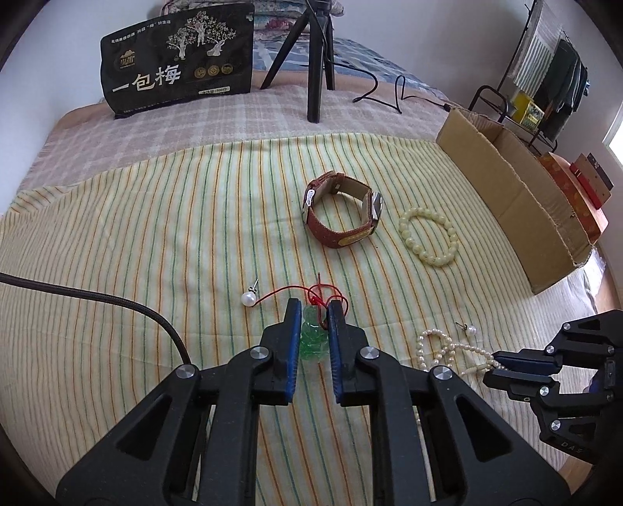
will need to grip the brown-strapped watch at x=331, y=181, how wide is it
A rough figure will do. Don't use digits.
two inches
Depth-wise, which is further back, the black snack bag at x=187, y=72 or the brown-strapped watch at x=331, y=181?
the black snack bag
